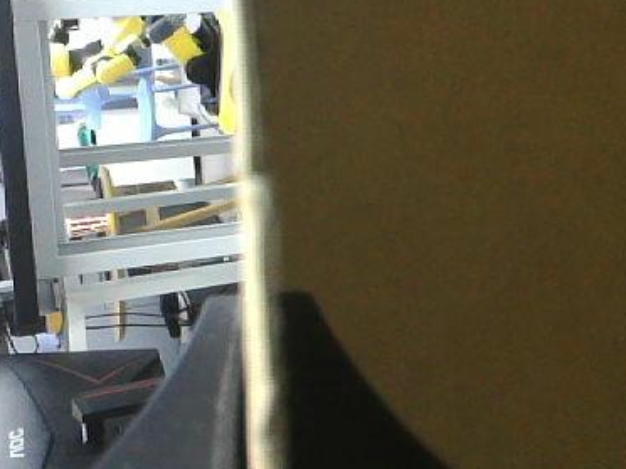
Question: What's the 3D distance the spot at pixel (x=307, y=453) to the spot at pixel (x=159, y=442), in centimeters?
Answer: 1.4 centimeters

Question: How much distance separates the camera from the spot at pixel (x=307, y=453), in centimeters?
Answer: 8.0 centimeters

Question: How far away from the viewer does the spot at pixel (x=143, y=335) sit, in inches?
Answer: 99.8 inches

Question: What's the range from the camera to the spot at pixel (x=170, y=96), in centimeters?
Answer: 378.4 centimeters

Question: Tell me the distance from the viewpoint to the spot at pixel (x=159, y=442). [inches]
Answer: 3.2 inches

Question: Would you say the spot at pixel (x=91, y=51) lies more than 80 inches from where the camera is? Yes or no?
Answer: yes

